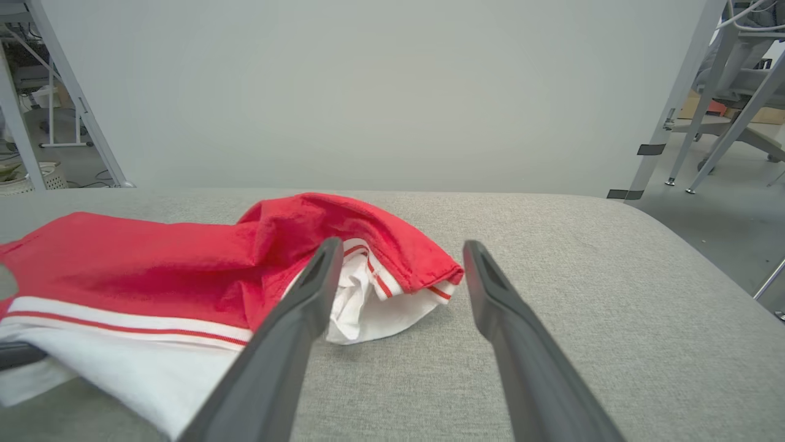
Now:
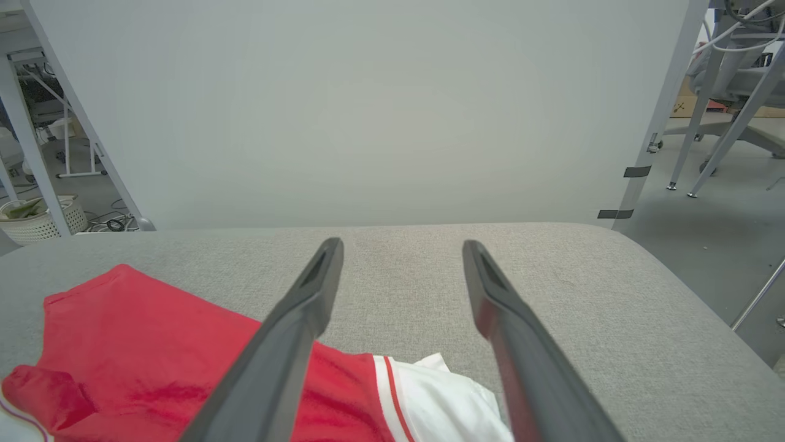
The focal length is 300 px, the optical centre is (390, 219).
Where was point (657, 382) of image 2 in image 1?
[695, 345]
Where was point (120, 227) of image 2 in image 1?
hidden
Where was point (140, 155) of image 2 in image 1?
[126, 112]
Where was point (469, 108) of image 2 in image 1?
[483, 72]
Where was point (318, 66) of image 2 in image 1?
[324, 17]
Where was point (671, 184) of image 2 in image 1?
[670, 180]
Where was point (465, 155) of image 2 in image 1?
[474, 123]
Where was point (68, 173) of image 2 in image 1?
[52, 143]
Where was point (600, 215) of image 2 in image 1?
[609, 194]
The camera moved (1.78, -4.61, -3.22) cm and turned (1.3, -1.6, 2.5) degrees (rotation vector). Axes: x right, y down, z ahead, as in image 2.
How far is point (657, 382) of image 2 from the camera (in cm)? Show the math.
Match in image 1: (695, 345)
Lens distortion: too large to triangulate
Depth by eye ~ 23.7 cm
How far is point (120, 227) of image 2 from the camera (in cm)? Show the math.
Match in image 1: hidden, so can't triangulate
Depth by eye ~ 127.5 cm
